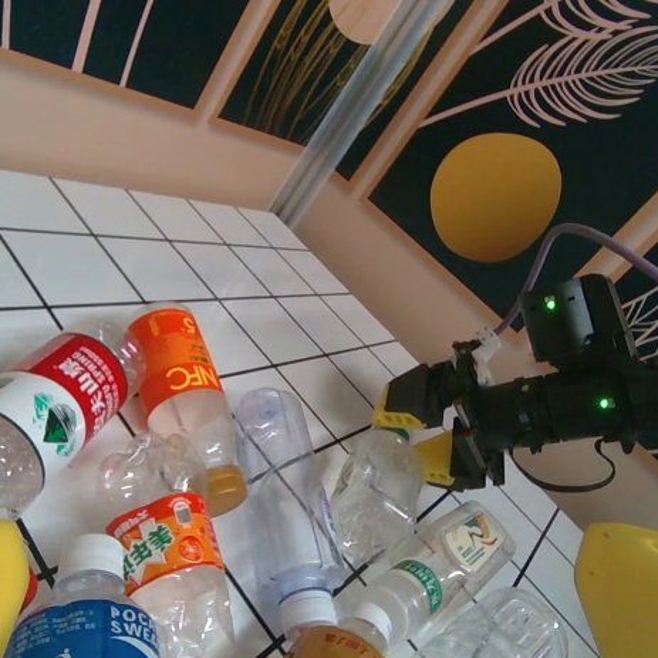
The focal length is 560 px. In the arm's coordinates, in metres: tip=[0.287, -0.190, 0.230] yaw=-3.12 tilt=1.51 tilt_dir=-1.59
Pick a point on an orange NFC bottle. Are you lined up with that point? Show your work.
Orange NFC bottle: at (184, 398)
Spot straight below the gripper: below the picture
Error right in the picture ≈ 0.014 m
Error up in the picture ≈ 0.245 m
Picture right, in the arm's axes = (cos(yaw), sin(yaw)) = (cos(-3.12), sin(-3.12)) = (-1.000, -0.022)
Picture up, in the arm's axes = (-sin(yaw), cos(yaw)) = (0.022, -1.000)
Move = error right × picture right + error up × picture up = 0.014 × (-1.000, -0.022) + 0.245 × (0.022, -1.000) = (-0.009, -0.245) m
Target = tip + move = (0.287, -0.190) + (-0.009, -0.245) = (0.278, -0.435) m
Distance to move = √((-0.009)² + (-0.245)²) = 0.245 m
Lined up (within 0.02 m)? 0.245 ≥ 0.02, so no
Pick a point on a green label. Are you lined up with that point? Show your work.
Green label: at (417, 569)
Spot straight below the gripper: below the picture
Error right in the picture ≈ 0.205 m
Error up in the picture ≈ 0.191 m
Picture right, in the arm's axes = (cos(yaw), sin(yaw)) = (cos(-3.12), sin(-3.12)) = (-1.000, -0.022)
Picture up, in the arm's axes = (-sin(yaw), cos(yaw)) = (0.022, -1.000)
Move = error right × picture right + error up × picture up = 0.205 × (-1.000, -0.022) + 0.191 × (0.022, -1.000) = (-0.201, -0.196) m
Target = tip + move = (0.287, -0.190) + (-0.201, -0.196) = (0.086, -0.386) m
Distance to move = √((-0.201)² + (-0.196)²) = 0.281 m
Lined up (within 0.02 m)? 0.281 ≥ 0.02, so no
